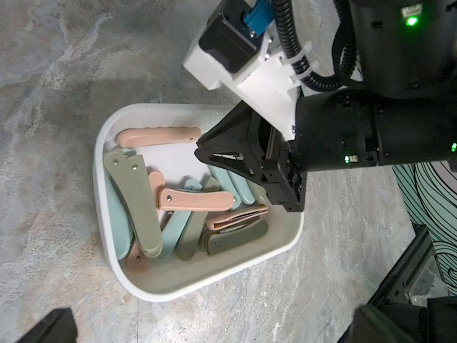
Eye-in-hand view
Query: What depth does the camera see the white storage box at (169, 277) at?
Result: About 28.4cm
Query: teleop check: sideways distance from claw to the white storage box at (169, 277)?
Result: 4.1cm left
